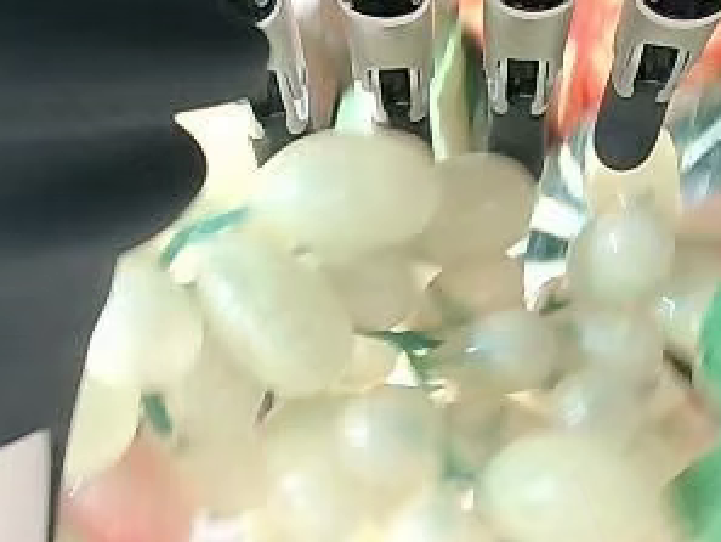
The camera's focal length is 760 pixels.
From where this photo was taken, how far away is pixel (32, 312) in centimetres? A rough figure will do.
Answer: 7 cm
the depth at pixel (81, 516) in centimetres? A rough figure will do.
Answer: 13 cm
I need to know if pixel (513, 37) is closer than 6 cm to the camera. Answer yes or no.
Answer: no
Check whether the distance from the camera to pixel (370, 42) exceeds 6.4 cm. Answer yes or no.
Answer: yes
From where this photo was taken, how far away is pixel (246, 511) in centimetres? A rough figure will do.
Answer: 12 cm
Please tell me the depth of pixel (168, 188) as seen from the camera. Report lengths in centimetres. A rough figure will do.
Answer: 7 cm
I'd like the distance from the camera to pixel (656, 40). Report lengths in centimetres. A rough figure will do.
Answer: 12 cm
